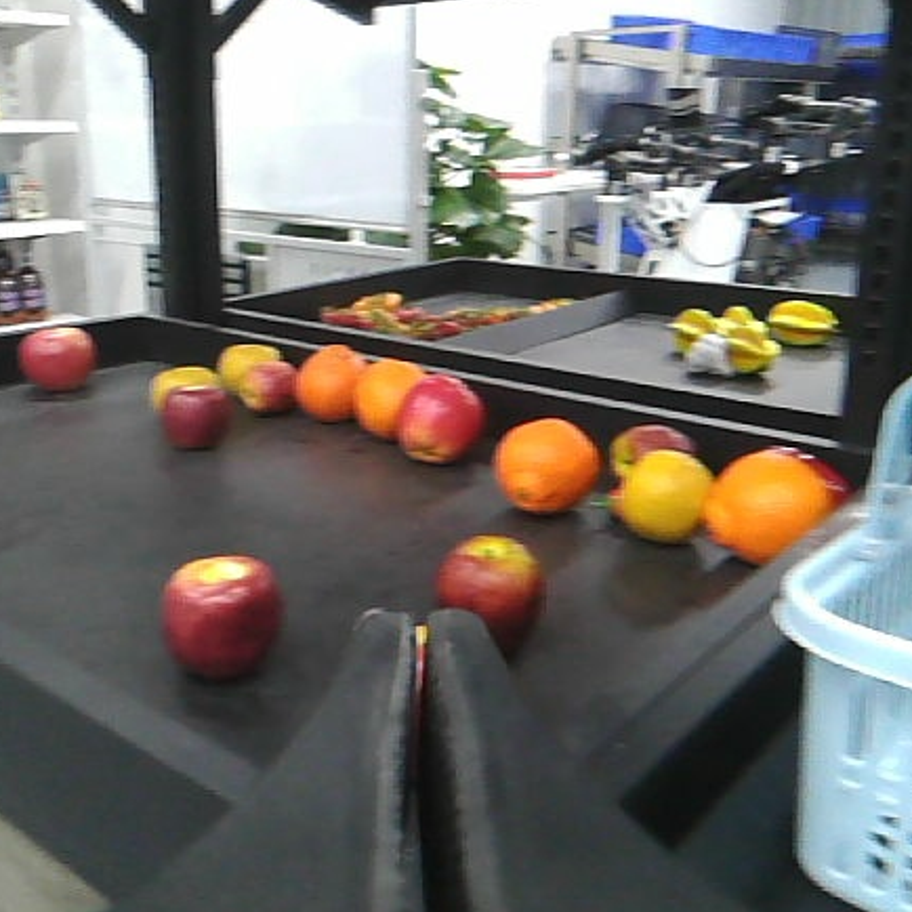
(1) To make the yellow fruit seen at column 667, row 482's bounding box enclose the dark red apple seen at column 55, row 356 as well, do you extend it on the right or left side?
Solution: Left.
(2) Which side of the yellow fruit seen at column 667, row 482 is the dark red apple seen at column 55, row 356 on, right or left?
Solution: Left.
